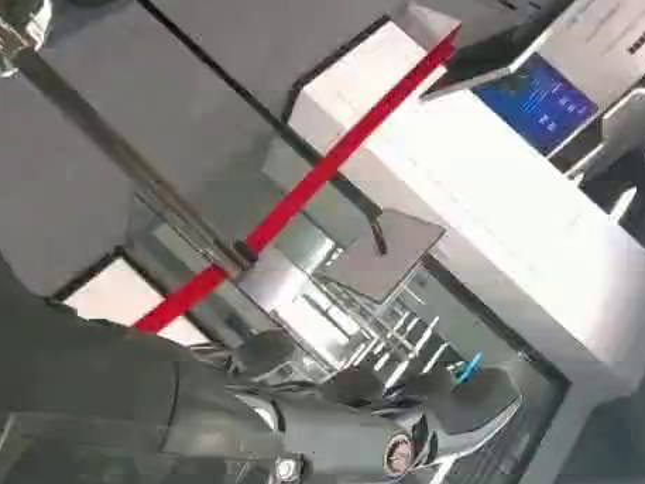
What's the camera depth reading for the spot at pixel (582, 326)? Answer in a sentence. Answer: In this image, the depth of the spot at pixel (582, 326) is roughly 3.56m.
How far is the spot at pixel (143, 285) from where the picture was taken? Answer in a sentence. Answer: The spot at pixel (143, 285) is at a depth of 3.36m.
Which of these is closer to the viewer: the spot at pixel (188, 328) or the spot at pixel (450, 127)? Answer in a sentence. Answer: In this photo, of the spot at pixel (188, 328) and the spot at pixel (450, 127), the one closer to the camera is the spot at pixel (188, 328).
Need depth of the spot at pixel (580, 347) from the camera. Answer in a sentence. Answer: The spot at pixel (580, 347) has a depth from the camera of 3.55m.
